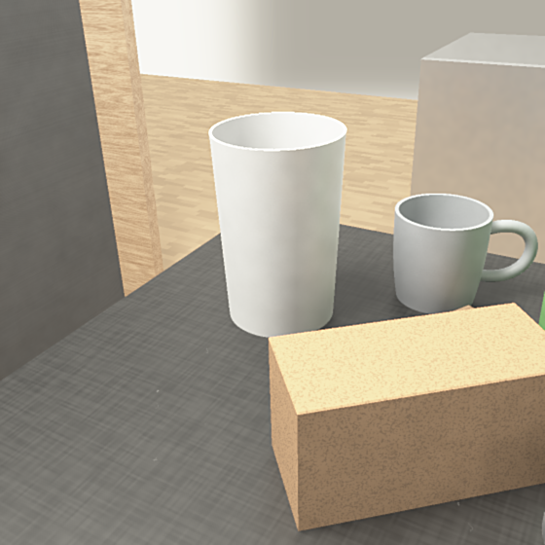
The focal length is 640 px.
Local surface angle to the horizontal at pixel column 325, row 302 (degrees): 87
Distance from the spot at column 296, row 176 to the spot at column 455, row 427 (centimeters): 19
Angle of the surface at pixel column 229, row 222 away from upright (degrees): 3
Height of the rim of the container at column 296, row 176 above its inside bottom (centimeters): 14
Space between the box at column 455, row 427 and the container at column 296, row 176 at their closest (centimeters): 11
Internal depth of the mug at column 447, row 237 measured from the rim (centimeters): 7
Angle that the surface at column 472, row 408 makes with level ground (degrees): 90
